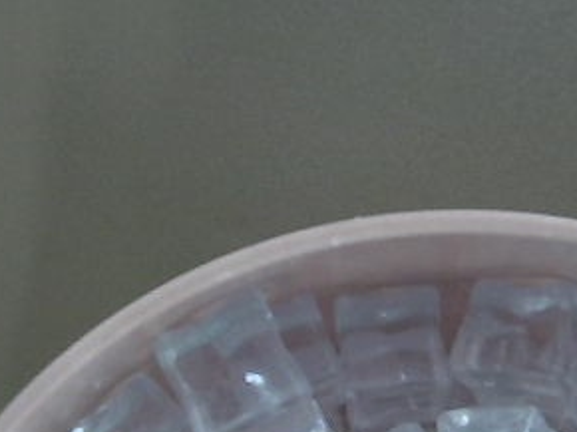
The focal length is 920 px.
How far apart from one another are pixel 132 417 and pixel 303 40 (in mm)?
117

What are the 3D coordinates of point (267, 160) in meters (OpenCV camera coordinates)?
(-0.006, -0.015, 0.249)

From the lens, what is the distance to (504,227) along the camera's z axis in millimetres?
147

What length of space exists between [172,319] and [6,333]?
11.3cm

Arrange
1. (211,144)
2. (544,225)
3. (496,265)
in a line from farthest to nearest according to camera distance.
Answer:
(211,144) → (496,265) → (544,225)

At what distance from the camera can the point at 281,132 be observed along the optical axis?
0.249 meters

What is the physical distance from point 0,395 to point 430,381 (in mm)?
129

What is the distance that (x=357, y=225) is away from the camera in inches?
5.81

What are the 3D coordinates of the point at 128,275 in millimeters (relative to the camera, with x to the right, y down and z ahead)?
(-44, 17, 253)

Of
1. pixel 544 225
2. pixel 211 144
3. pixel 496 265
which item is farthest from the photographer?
pixel 211 144

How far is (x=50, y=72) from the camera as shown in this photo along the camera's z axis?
254 millimetres

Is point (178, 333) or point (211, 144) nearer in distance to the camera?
point (178, 333)

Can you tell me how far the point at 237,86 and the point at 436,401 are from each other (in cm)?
10.5

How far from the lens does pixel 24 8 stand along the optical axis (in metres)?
0.255

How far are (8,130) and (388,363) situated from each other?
12.9 cm

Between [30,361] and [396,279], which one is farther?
[30,361]

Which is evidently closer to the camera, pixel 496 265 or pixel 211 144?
pixel 496 265

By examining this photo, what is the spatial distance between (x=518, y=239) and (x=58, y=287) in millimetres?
147

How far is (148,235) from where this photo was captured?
0.828 ft

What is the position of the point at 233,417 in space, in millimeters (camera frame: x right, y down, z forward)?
(-11, 39, 177)

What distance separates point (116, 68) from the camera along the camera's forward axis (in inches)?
9.95

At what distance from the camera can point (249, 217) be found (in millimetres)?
250

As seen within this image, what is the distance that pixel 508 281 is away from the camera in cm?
17.6
